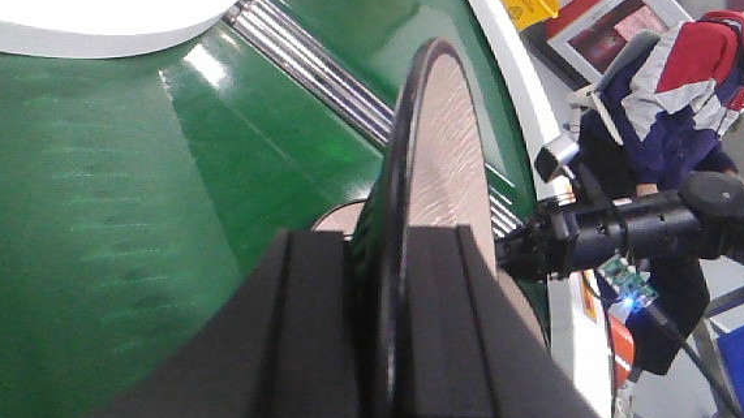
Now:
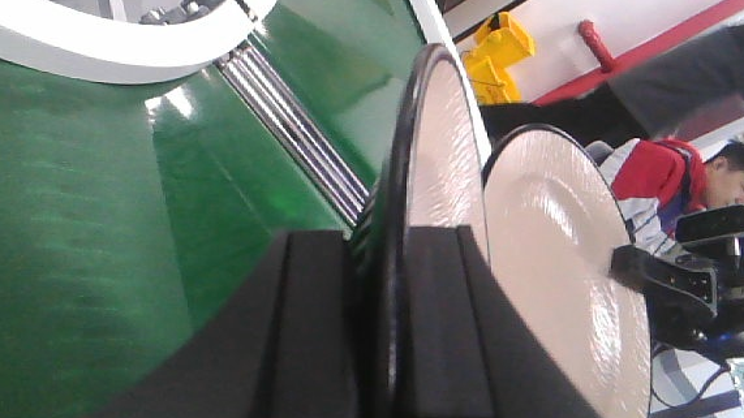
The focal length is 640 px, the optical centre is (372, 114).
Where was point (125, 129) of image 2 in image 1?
[142, 101]
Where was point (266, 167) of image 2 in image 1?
[294, 115]
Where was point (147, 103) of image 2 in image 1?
[161, 70]
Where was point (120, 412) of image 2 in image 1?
on the gripper
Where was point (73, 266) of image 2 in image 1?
[114, 242]
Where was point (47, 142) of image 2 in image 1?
[64, 126]
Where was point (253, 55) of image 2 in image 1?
[262, 4]
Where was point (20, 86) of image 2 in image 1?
[26, 76]
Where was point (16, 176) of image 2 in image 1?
[39, 165]
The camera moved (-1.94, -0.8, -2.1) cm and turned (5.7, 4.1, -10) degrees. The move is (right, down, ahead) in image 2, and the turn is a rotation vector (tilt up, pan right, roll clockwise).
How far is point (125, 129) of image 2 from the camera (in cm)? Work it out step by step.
Same point in image 1: (142, 101)
Lens distortion: small
Corrected for the turn = (142, 101) rotated by (-5.7, -4.1, 10) degrees = (89, 120)
Parallax in x = 89 - 125 = -36 px
Pixels from centre = 89 - 372 = -283 px
Depth = (focal length * move right - pixels from centre * move ahead) / parallax = (640 * (-1.94) - (-283) * (-2.1)) / (-36) = (-1241.6 - 594.3) / (-36) = -1835.9 / (-36) = 51.0 cm
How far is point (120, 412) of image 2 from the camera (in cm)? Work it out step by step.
Same point in image 1: it moves with the camera, so can't triangulate
Depth ≈ 6.7 cm
